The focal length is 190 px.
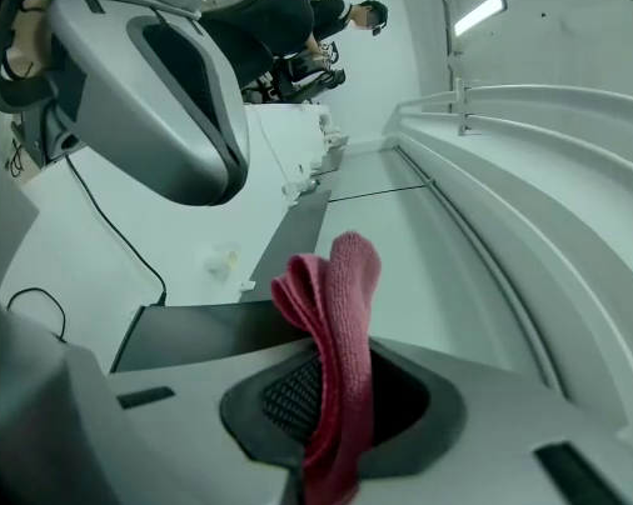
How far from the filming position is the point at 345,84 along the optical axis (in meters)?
2.664

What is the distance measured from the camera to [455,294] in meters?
0.631

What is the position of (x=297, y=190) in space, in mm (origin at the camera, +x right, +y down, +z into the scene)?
(-116, -352, 1053)

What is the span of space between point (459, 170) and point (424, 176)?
19.92 inches

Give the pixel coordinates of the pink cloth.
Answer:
(344, 288)

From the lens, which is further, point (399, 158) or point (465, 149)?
point (399, 158)

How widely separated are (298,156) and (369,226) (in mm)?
751

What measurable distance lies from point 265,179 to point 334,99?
313.0cm

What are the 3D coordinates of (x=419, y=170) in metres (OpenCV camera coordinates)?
(1.030, -0.841, 1.641)

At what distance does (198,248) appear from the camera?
51.9 centimetres

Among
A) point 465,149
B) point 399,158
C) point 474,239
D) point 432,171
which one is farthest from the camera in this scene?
point 399,158

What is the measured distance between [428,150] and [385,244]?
4.456 ft

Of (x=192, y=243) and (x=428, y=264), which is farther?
(x=428, y=264)

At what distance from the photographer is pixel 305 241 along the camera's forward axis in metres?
0.758

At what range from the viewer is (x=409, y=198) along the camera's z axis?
4.397ft

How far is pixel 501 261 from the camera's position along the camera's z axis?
1.968 ft

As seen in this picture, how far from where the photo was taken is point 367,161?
2447 mm

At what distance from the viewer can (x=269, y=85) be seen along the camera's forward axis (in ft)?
6.583
